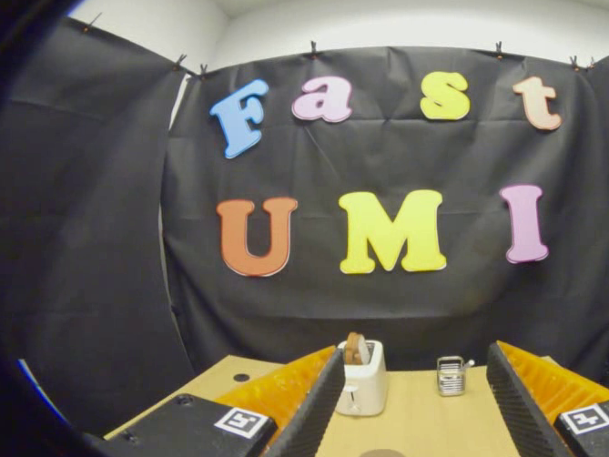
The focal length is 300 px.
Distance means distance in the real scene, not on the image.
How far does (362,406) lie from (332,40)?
5.145 feet

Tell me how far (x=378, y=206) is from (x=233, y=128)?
0.696m

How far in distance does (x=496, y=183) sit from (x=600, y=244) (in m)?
0.504

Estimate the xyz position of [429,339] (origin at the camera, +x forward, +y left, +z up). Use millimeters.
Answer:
(833, -374, -413)

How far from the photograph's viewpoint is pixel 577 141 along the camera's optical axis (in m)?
0.730

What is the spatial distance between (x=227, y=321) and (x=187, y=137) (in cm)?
87.2

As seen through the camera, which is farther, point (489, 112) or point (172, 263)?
point (172, 263)

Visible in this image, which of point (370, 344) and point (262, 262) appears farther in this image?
point (262, 262)

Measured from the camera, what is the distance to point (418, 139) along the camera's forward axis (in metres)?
0.921

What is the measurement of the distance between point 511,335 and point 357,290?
0.560m

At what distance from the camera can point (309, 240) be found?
3.235 ft

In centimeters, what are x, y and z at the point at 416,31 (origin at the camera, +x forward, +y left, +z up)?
(102.5, -40.1, 105.8)

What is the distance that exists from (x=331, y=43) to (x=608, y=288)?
66.71 inches

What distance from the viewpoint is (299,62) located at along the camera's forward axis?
1105 mm

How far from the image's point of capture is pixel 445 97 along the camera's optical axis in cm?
91.1

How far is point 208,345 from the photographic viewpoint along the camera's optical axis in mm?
1079

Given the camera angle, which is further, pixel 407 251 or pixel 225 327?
pixel 225 327

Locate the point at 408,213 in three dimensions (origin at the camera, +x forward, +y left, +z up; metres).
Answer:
(0.901, -0.325, 0.056)

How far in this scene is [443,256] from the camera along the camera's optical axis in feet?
2.792

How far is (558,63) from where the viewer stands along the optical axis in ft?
2.507

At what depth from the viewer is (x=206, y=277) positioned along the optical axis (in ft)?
3.571
